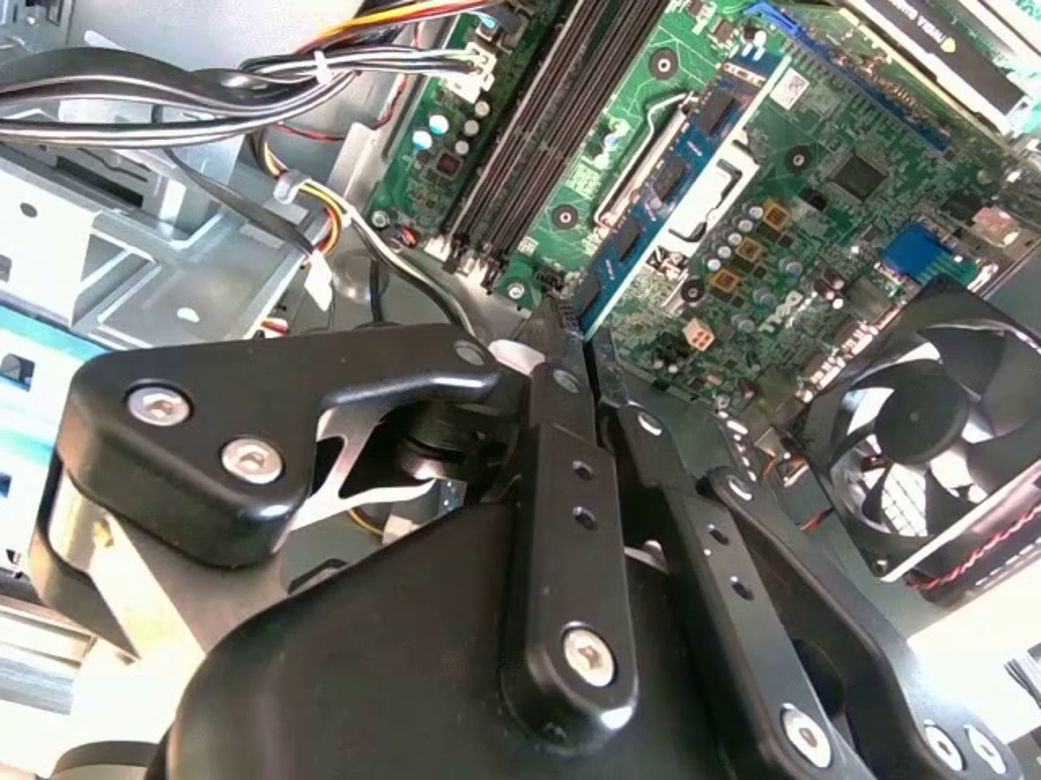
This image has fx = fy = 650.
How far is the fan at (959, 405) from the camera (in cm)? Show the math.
Real size ≈ 9.3 cm
Edge pixels: (846, 523), (1028, 335)
Apparent size = √((1028 - 846)² + (523 - 335)²) = 262 px
Distance = focal length · real size / apparent size = 650 · 9.3 / 262 = 23.1 cm
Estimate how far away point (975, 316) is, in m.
0.24
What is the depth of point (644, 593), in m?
0.09
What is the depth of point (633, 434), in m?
0.12
